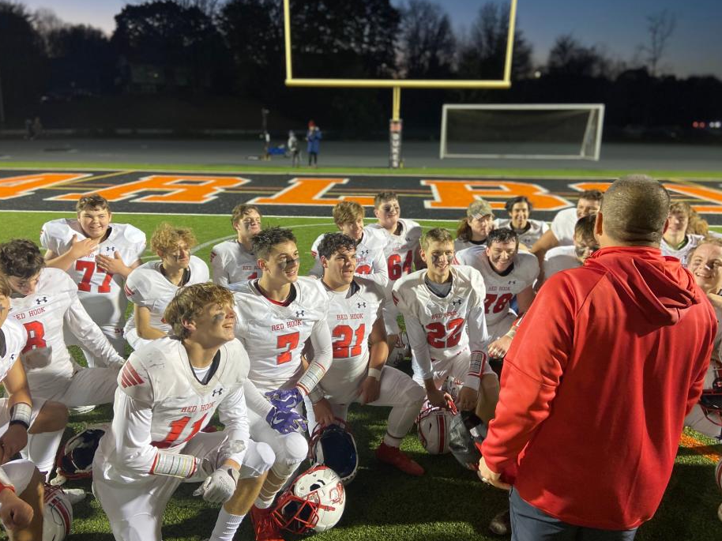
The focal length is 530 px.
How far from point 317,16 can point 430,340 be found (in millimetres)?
16727

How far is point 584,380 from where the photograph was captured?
1.89 metres

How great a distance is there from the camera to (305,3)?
1851cm

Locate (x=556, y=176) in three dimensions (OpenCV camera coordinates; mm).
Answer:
(7385, -3548, 20136)

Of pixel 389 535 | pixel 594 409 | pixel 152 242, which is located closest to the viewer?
pixel 594 409

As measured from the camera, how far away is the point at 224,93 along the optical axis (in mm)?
59967

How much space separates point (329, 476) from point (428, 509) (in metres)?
0.73

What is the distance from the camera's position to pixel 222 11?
195 feet

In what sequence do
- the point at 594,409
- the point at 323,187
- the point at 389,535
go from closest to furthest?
1. the point at 594,409
2. the point at 389,535
3. the point at 323,187

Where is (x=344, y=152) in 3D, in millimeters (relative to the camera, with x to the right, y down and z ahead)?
(-989, -6917, 31324)

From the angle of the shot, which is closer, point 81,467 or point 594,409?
point 594,409

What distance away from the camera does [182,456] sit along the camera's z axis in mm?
2839

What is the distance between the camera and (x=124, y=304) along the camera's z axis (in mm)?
5801

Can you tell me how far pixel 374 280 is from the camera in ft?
15.6

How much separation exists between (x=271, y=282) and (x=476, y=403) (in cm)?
192

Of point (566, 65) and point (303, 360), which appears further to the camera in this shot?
point (566, 65)

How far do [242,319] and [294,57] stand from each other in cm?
1709

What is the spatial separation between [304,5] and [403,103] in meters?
28.5

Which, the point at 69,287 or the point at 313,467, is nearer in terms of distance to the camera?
the point at 313,467

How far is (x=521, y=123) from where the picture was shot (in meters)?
27.0

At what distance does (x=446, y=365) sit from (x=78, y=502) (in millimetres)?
3084

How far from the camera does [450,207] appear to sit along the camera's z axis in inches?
551

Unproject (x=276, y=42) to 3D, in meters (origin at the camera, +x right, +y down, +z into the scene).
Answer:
(-7.94, -21.56, 50.82)
